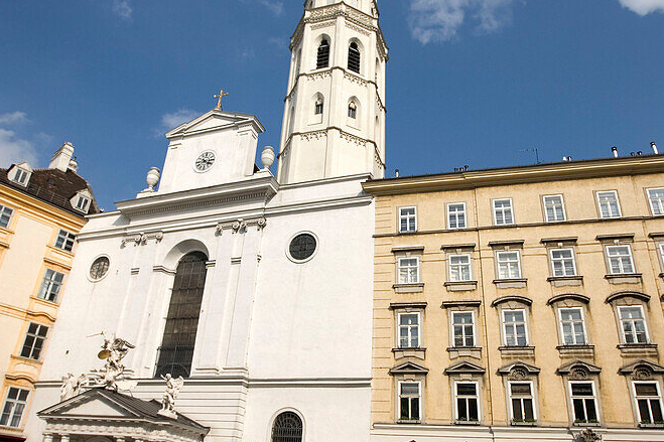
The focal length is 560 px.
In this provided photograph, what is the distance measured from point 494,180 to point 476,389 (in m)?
10.7

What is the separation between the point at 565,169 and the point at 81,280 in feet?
100

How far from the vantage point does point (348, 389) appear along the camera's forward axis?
26671mm

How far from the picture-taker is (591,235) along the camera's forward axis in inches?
1013

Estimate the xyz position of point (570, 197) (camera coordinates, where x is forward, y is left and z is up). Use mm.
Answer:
(27132, -11918, 1162)

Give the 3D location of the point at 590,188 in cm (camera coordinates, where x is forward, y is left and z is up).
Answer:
(2706, -1293, 161)

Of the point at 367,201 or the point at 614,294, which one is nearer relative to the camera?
the point at 614,294

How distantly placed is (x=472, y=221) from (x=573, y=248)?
5150 mm

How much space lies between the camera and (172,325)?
110ft

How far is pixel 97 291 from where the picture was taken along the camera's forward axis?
120ft

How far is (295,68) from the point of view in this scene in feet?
149

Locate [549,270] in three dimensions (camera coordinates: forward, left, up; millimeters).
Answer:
(25555, -10218, -2308)

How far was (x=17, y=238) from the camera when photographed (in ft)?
123

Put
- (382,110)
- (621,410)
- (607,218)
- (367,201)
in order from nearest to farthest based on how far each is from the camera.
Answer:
(621,410) < (607,218) < (367,201) < (382,110)

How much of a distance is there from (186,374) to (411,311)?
43.0 ft

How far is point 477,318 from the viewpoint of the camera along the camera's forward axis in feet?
83.9

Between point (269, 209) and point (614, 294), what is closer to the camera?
point (614, 294)

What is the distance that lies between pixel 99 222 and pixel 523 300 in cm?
2877

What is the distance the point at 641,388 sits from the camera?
22.0 meters

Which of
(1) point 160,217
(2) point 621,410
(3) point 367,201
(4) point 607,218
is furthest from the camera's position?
(1) point 160,217

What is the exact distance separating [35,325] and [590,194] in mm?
33572

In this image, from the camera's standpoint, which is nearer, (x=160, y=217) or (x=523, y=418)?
(x=523, y=418)

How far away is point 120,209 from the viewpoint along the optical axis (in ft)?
126
